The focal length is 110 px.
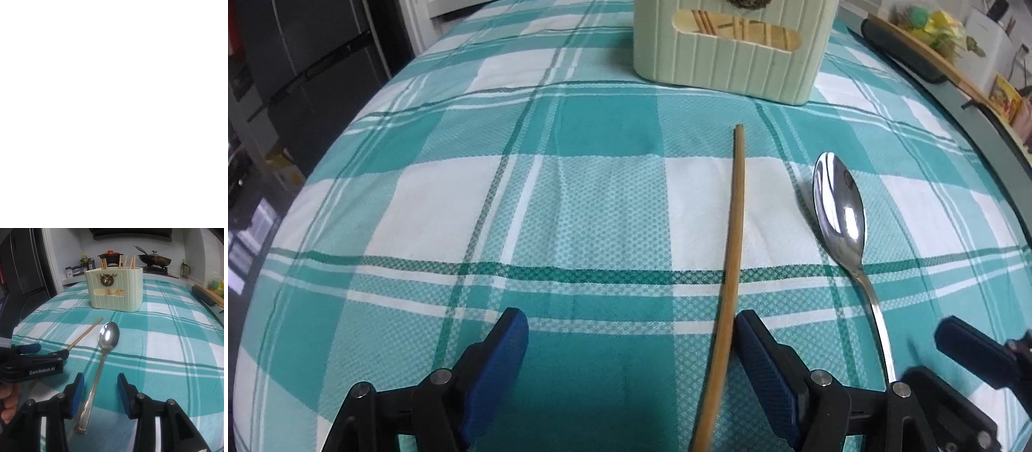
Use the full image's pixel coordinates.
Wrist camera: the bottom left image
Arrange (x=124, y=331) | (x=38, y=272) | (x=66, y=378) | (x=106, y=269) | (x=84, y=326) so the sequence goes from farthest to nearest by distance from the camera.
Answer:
1. (x=38, y=272)
2. (x=106, y=269)
3. (x=84, y=326)
4. (x=124, y=331)
5. (x=66, y=378)

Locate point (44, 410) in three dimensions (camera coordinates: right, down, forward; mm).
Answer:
(-51, 55, 56)

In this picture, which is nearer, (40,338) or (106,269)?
(40,338)

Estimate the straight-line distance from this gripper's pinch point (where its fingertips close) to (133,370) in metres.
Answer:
0.054

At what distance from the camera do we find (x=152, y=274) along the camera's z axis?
1.984 ft

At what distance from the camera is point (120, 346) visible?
0.642ft

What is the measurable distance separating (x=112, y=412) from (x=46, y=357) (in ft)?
0.366

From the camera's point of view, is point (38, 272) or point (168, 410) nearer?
point (168, 410)

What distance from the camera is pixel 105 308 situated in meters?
0.313

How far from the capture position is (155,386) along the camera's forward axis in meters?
0.131

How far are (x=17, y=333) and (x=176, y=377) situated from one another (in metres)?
0.484

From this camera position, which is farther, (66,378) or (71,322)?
(71,322)

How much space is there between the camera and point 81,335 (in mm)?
227

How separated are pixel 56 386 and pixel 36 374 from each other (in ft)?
0.183

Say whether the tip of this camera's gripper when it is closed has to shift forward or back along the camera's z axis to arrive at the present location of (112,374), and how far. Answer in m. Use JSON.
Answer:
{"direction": "forward", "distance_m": 0.026}

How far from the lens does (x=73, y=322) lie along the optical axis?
0.898 feet

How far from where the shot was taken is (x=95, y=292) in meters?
0.289

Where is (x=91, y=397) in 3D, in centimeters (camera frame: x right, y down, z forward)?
(-2.7, 7.7, 12.5)

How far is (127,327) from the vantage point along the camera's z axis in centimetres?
23.5

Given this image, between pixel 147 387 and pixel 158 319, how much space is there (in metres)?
0.193

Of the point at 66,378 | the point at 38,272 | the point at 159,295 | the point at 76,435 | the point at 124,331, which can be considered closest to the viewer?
the point at 76,435

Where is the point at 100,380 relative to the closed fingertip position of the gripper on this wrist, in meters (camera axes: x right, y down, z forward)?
(-0.003, 0.013, 0.019)

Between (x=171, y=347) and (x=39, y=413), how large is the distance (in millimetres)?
222

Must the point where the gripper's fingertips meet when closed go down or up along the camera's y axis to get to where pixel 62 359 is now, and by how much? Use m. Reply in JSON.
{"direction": "up", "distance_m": 0.021}

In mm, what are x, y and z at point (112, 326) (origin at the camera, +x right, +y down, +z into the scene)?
(1, -26, 202)

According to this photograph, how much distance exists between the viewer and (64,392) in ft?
0.256

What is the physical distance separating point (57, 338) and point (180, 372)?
0.865 feet
